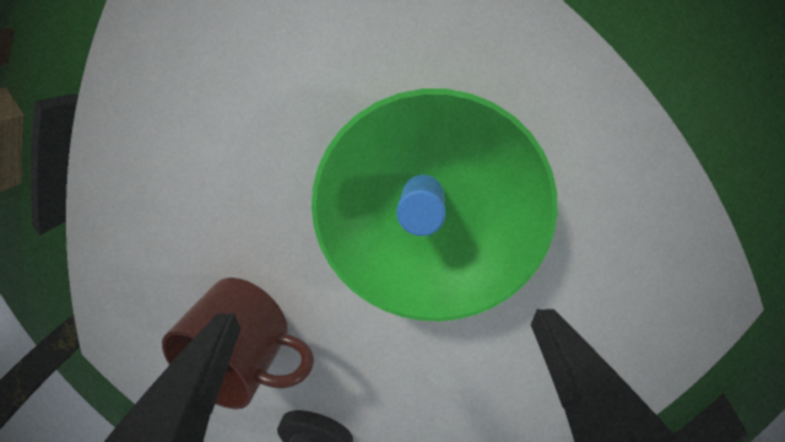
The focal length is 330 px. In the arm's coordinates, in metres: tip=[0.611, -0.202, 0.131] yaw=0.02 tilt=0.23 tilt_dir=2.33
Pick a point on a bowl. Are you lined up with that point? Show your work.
Bowl: at (478, 199)
Spot straight below the gripper: (407, 228)
Offset right in the image ≈ 0.042 m
Offset up in the image ≈ 0.006 m
Image right, in the arm's axes = (cos(yaw), sin(yaw)) = (cos(0.02), sin(0.02)) = (1.000, 0.020)
Image up, in the arm's axes = (-sin(yaw), cos(yaw)) = (-0.020, 1.000)
Move = offset right × image right + offset up × image up = 0.042 × (1.000, 0.020) + 0.006 × (-0.020, 1.000) = (0.042, 0.007) m
Goal = tip + move = (0.611, -0.202) + (0.042, 0.007) = (0.653, -0.195) m
Length of the move = √(0.042² + 0.007²) = 0.043 m
Lined up (within 0.02 m)? 0.043 ≥ 0.02, so no
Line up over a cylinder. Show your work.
Cylinder: at (422, 205)
Spot straight below the gripper: (407, 228)
Offset right in the image ≈ 0.008 m
Offset up in the image ≈ 0.013 m
Image right, in the arm's axes = (cos(yaw), sin(yaw)) = (cos(0.02), sin(0.02)) = (1.000, 0.020)
Image up, in the arm's axes = (-sin(yaw), cos(yaw)) = (-0.020, 1.000)
Move = offset right × image right + offset up × image up = 0.008 × (1.000, 0.020) + 0.013 × (-0.020, 1.000) = (0.008, 0.013) m
Goal = tip + move = (0.611, -0.202) + (0.008, 0.013) = (0.619, -0.189) m
Length of the move = √(0.008² + 0.013²) = 0.015 m
Lined up already (within 0.02 m)? 0.015 < 0.02, so yes
